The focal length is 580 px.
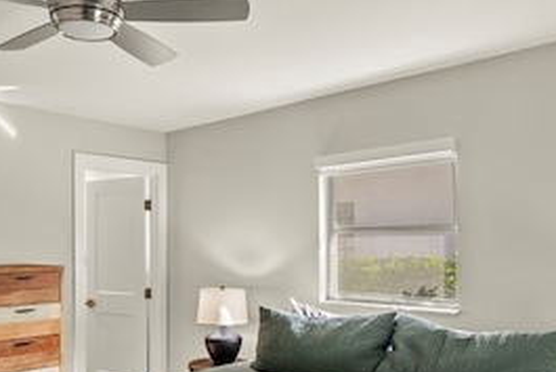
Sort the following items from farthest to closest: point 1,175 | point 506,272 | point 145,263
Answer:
1. point 145,263
2. point 1,175
3. point 506,272

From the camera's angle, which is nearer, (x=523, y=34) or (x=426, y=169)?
(x=523, y=34)

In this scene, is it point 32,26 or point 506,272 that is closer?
point 32,26

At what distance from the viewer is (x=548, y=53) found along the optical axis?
10.6 feet

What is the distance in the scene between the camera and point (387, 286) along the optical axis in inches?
151

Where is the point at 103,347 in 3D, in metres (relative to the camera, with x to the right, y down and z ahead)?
(-1.55, 1.44, 4.84)

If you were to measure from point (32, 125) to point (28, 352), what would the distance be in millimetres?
1655

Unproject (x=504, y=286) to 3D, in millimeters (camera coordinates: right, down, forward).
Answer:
(1202, 562, 3254)

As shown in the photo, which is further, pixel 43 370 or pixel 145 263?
pixel 145 263

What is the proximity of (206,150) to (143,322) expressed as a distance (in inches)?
60.8

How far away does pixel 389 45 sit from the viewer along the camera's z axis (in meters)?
3.14

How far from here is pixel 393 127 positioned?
3751 mm

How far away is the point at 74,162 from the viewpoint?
14.2ft

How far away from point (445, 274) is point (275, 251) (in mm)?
1224

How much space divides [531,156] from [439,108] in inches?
23.6

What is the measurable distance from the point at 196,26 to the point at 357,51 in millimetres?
920

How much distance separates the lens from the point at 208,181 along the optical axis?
4.71m

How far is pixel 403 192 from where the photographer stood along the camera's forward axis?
383cm

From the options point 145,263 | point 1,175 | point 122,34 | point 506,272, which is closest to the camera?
point 122,34

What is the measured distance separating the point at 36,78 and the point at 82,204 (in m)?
1.19

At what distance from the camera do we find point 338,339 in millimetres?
3102

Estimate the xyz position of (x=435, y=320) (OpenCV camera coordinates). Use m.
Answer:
(0.91, 0.81, 3.49)

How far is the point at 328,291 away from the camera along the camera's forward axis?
401cm
